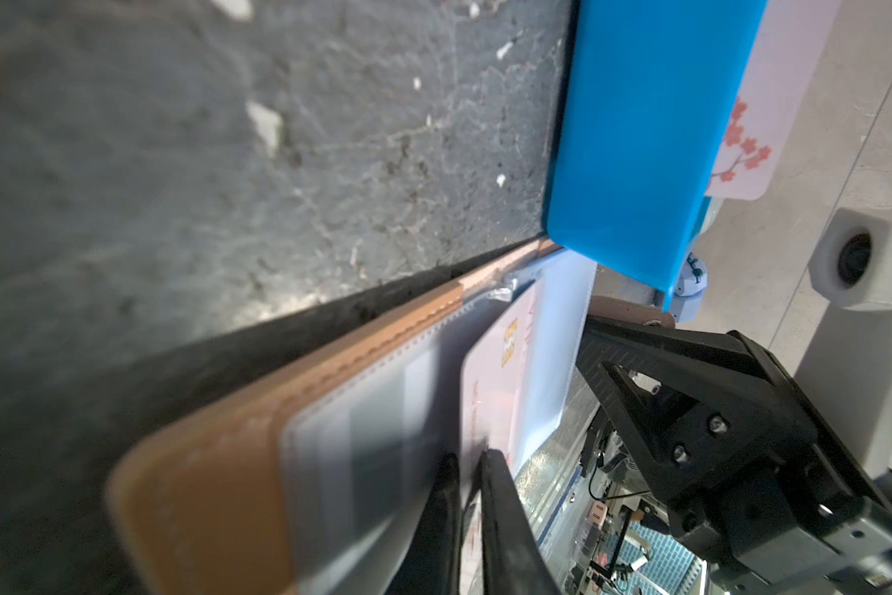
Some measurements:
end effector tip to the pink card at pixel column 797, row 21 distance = 13.2 cm
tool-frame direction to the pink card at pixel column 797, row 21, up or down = up
